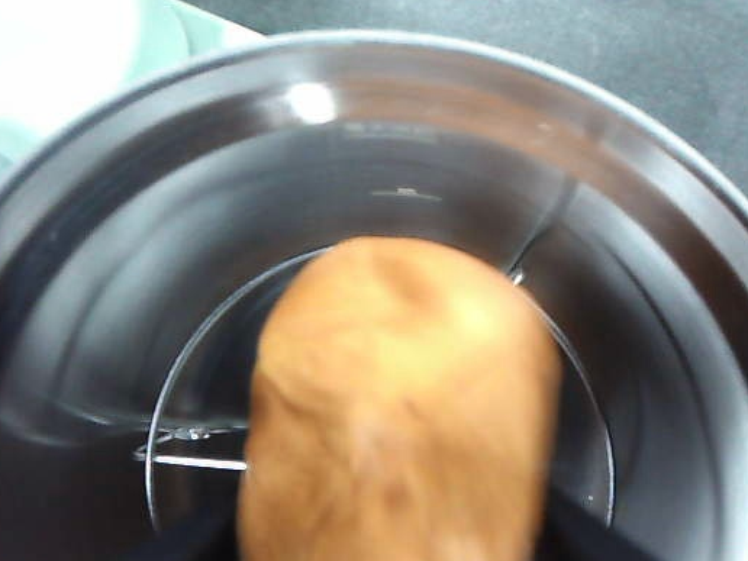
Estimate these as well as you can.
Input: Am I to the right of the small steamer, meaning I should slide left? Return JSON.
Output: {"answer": false}
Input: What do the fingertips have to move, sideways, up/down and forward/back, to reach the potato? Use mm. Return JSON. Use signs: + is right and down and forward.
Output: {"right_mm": 0, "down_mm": -27, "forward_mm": -30}
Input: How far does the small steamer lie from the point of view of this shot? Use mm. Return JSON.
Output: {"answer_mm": 107}
